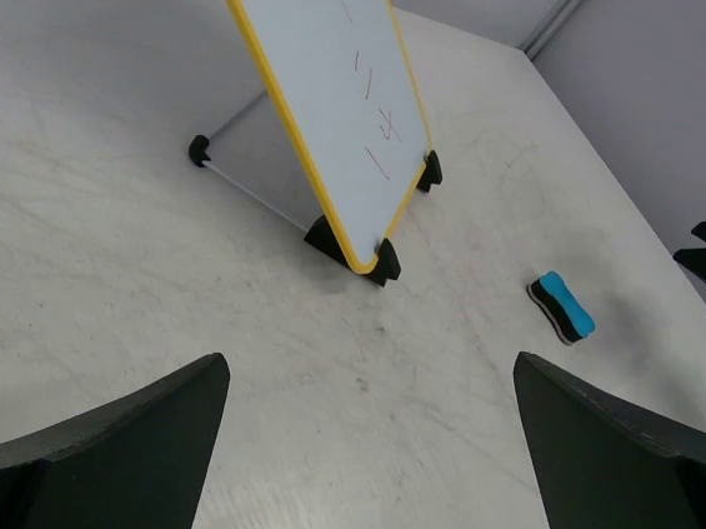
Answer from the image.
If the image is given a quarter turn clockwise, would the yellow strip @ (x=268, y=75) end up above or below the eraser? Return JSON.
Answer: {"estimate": "above"}
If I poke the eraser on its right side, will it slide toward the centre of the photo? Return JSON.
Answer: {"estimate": "yes"}
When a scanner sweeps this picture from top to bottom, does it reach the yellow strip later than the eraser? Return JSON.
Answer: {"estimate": "no"}
